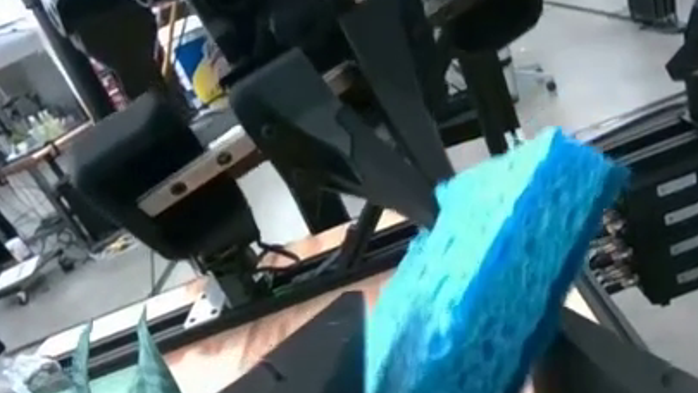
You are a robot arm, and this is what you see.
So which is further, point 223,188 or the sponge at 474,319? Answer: I'd go with point 223,188.
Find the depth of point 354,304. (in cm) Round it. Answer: About 10 cm.
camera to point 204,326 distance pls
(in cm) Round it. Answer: That's 67 cm.
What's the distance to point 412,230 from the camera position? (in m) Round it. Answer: Looks like 0.66 m.
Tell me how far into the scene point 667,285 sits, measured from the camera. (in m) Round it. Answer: Estimated at 0.62 m.
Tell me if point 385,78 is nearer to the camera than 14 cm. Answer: No
